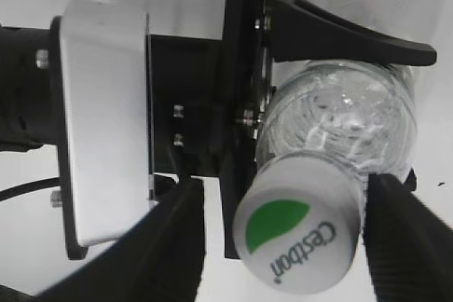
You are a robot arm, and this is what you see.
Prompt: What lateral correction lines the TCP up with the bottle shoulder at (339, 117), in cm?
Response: right by 2.0 centimeters

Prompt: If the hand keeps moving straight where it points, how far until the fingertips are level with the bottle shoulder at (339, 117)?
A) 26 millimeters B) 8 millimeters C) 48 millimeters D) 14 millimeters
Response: C)

